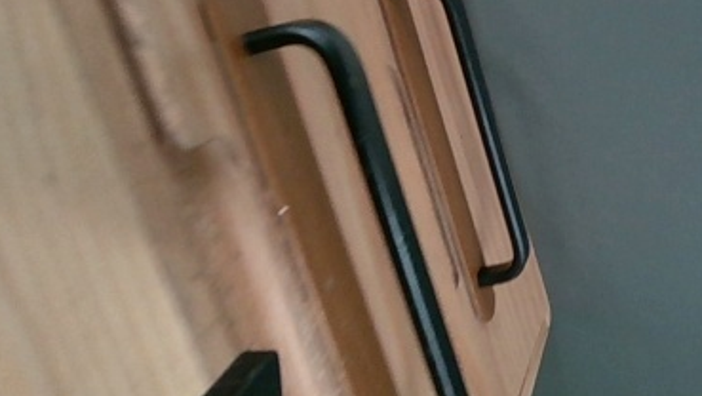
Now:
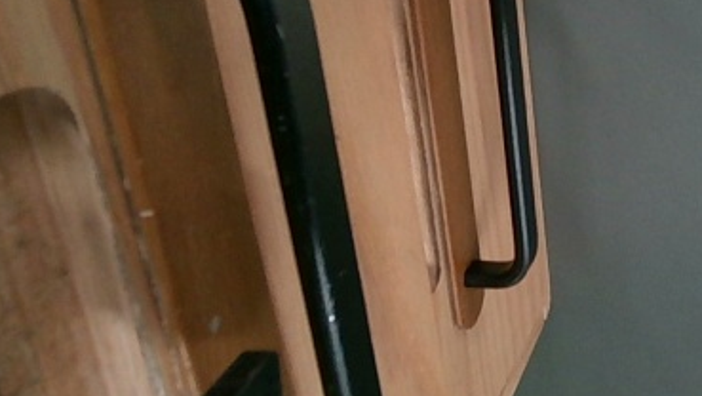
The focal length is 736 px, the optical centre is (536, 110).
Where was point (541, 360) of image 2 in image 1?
[552, 366]
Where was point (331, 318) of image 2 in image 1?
[406, 260]
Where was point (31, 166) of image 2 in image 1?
[216, 189]
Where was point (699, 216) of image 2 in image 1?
[656, 209]
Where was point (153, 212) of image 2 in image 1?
[288, 208]
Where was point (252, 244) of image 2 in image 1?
[340, 235]
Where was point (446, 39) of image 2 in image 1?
[430, 96]
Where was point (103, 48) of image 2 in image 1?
[248, 111]
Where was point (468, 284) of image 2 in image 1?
[481, 284]
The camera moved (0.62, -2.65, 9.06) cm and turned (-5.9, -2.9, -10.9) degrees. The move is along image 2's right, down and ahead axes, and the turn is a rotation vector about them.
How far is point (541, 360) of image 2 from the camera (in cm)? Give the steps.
Match in image 1: (552, 366)
Lens distortion: small
Without the rotation = (552, 366) rotated by (5.9, 2.9, 10.9) degrees = (548, 286)
Disparity in y = 286 - 360 = -74 px
Pixels from centre = 286 - 110 = 176 px
Depth = (focal length * move down - pixels from centre * move ahead) / disparity = (736 * (-2.65) - 176 * 9.06) / (-74) = (-1950.4 - 1594.56) / (-74) = -3544.96 / (-74) = 47.9 cm
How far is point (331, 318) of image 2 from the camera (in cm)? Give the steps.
Match in image 1: (406, 260)
Lens distortion: small
Without the rotation = (406, 260) rotated by (5.9, 2.9, 10.9) degrees = (427, 159)
Disparity in y = 159 - 318 = -159 px
Pixels from centre = 159 - 110 = 49 px
Depth = (focal length * move down - pixels from centre * move ahead) / disparity = (736 * (-2.65) - 49 * 9.06) / (-159) = (-1950.4 - 443.94) / (-159) = -2394.34 / (-159) = 15.1 cm
